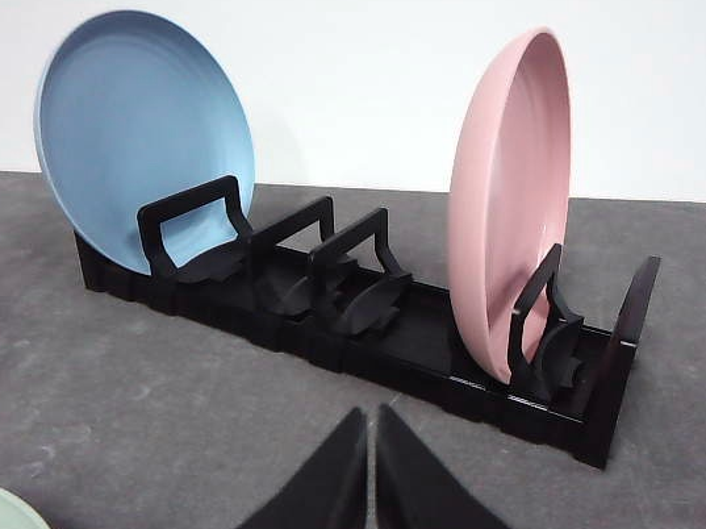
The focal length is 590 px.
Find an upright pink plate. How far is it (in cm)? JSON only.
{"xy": [509, 199], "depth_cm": 38.6}
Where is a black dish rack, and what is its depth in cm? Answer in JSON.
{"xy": [371, 327], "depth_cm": 41.8}
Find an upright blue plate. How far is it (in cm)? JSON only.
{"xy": [141, 140], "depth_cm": 47.6}
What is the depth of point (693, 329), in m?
0.455
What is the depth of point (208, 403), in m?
0.358
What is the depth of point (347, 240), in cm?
40.6
